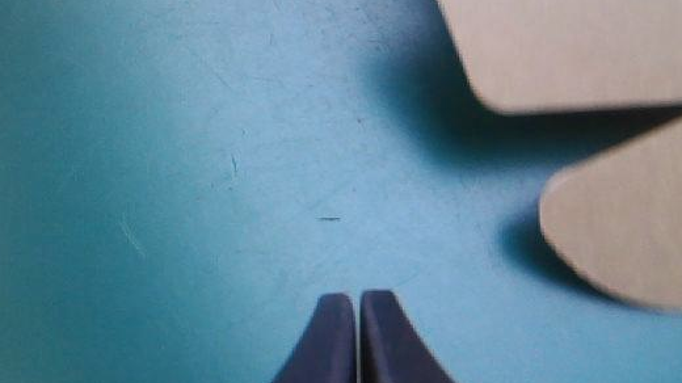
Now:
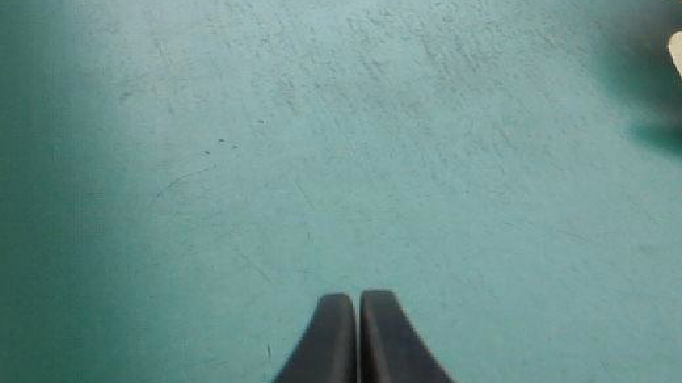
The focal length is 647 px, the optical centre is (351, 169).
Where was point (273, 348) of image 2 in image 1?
[238, 161]
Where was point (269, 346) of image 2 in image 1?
[234, 160]
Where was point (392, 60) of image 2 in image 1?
out of view
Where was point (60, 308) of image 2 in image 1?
[14, 119]
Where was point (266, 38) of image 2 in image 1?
out of view
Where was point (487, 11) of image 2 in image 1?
out of view
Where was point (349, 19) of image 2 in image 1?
out of view
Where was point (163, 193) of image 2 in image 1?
out of view
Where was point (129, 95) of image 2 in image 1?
out of view
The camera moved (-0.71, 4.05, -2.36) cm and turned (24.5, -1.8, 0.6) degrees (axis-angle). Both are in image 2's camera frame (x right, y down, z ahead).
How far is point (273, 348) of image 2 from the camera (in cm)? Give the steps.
Same point in image 1: (238, 161)
Lens distortion: small
With the camera's turn undone = (238, 161) rotated by (-24.5, 1.8, -0.6) degrees = (251, 455)
Shift in y = 455 - 348 = 107 px
Pixels from centre = 455 - 169 = 286 px
Depth = (focal length · move down - pixels from centre · move ahead) / shift = (647 · 4.05 - 286 · (-2.36)) / 107 = (2620.35 - (-674.96)) / 107 = 3295.31 / 107 = 30.8 cm
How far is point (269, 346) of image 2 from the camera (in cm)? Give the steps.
Same point in image 1: (234, 160)
Lens distortion: small
With the camera's turn undone = (234, 160) rotated by (-24.5, 1.8, -0.6) degrees = (247, 454)
Shift in y = 454 - 346 = 108 px
Pixels from centre = 454 - 169 = 285 px
Depth = (focal length · move down - pixels from centre · move ahead) / shift = (647 · 4.05 - 285 · (-2.36)) / 108 = (2620.35 - (-672.6)) / 108 = 3292.95 / 108 = 30.5 cm
